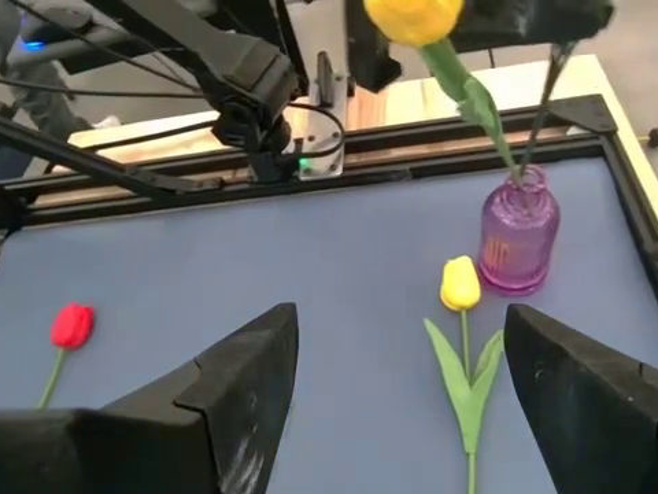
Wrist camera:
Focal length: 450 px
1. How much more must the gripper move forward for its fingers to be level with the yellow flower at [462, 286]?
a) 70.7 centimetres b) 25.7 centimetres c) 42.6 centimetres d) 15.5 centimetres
b) 25.7 centimetres
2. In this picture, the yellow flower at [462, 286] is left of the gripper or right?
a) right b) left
a) right
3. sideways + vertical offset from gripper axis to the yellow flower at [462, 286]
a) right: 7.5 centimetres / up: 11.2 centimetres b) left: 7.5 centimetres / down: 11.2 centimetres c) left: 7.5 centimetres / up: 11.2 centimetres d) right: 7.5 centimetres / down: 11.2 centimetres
d) right: 7.5 centimetres / down: 11.2 centimetres
